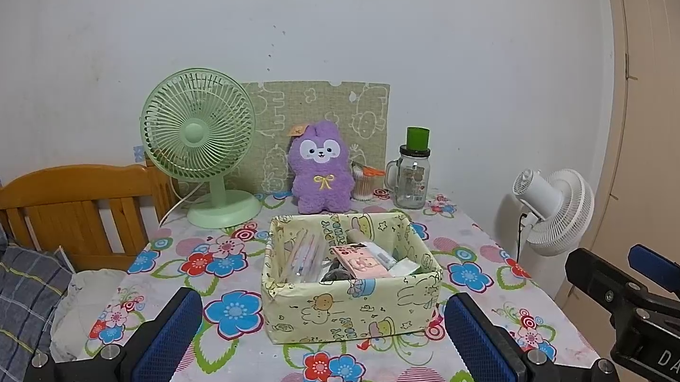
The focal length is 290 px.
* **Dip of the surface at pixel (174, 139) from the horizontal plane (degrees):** 89
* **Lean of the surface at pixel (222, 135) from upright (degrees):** 9
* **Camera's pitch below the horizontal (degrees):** 22
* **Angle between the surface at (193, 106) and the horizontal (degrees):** 82
